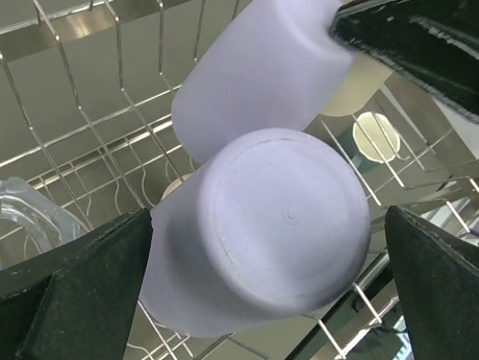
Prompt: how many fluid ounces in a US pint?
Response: 16 fluid ounces

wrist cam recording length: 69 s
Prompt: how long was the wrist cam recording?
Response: 69 seconds

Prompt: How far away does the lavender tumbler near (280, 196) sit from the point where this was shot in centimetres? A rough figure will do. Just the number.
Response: 13

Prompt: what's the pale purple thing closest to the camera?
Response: It's a smooth cup-like container with its closed end facing the camera.

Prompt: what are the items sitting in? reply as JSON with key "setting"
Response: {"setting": "metal wire rack"}

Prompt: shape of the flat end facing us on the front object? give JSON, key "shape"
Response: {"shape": "round"}

